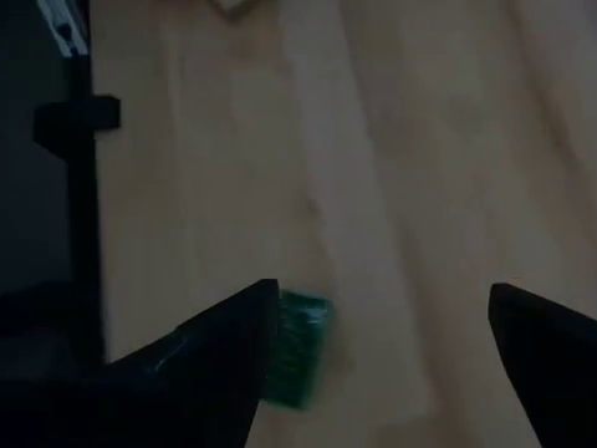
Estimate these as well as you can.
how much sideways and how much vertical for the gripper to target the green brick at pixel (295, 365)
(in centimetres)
Translate 4.2 centimetres left and 10.0 centimetres down.
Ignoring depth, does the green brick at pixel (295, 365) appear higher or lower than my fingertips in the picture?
In the picture, the green brick at pixel (295, 365) appears lower than the fingertips.
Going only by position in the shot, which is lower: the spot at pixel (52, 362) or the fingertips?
In the shot, the spot at pixel (52, 362) appears lower than the fingertips.
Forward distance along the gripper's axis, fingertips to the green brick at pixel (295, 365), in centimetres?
Still 9.2 centimetres.
